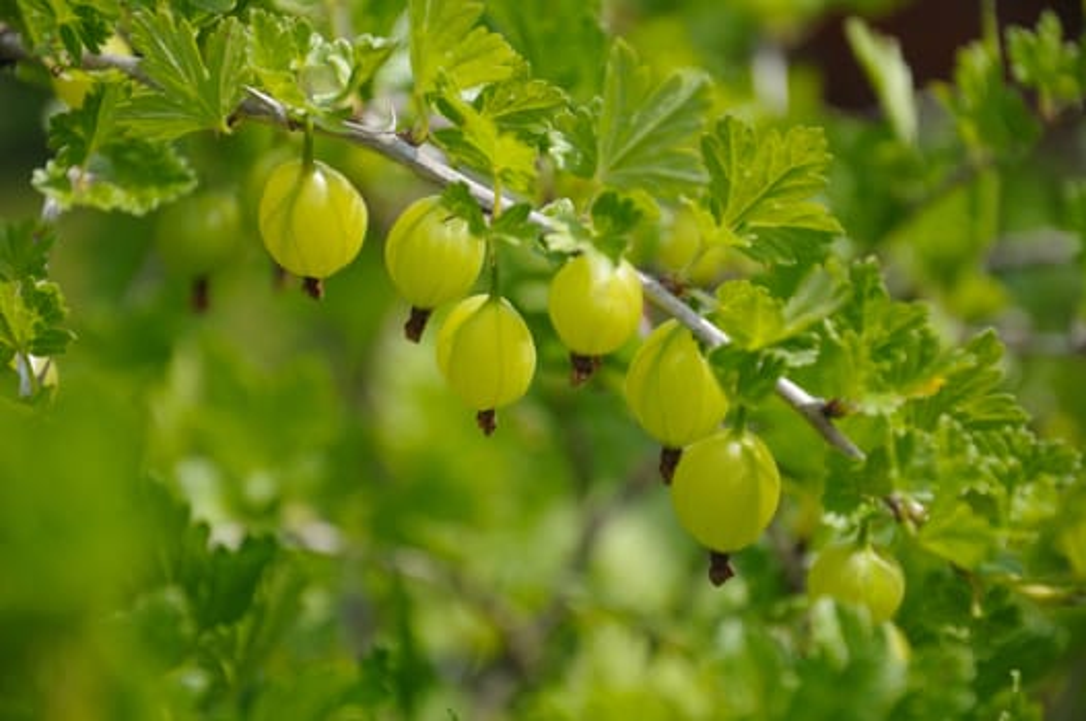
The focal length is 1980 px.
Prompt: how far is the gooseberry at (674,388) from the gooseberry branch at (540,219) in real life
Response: About 3.1 centimeters.

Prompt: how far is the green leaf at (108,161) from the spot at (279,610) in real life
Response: About 8.1 centimeters.

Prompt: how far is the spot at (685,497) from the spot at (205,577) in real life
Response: About 8.5 centimeters.

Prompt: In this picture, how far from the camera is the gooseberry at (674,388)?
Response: The gooseberry at (674,388) sits about 28.8 centimeters away.

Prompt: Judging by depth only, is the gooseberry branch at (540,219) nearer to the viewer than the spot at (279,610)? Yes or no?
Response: Yes

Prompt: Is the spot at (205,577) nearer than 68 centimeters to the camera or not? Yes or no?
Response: Yes

